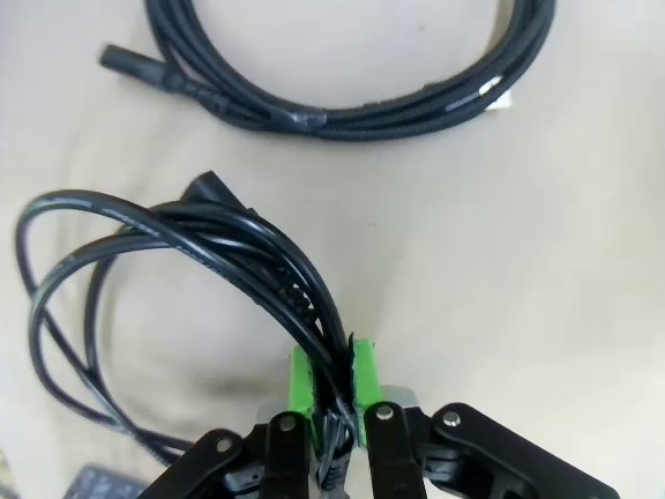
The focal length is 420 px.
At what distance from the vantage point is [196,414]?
22.1 cm

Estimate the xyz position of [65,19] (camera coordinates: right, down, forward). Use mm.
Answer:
(-122, -107, 143)

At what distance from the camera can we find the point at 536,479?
0.253 feet

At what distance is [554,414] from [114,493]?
0.297 metres

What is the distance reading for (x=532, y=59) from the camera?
0.141m

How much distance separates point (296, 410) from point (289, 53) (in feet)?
0.423

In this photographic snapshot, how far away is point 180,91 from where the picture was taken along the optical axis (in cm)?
15.2

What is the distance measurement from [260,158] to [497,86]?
9.9cm

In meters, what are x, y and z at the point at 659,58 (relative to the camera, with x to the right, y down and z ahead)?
(0.158, -0.095, 0.143)

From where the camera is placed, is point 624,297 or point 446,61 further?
point 624,297

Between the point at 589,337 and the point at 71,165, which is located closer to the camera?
the point at 71,165

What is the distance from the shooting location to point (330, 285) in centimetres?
18.9

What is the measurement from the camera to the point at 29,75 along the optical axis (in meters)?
0.152

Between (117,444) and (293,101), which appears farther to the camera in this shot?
(117,444)

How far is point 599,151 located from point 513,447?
143 mm

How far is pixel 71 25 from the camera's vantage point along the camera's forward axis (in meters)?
0.144

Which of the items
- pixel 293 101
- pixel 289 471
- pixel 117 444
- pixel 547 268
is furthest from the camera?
pixel 117 444

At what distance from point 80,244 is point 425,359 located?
184 millimetres

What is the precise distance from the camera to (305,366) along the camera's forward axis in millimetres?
131

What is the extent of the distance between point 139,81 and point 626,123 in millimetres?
219

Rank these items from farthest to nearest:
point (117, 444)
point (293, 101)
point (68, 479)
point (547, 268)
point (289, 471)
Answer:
point (68, 479), point (117, 444), point (547, 268), point (293, 101), point (289, 471)

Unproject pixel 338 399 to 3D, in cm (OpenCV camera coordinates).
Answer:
(0.2, 5.2, 13.9)

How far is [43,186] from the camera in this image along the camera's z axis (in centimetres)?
17.2
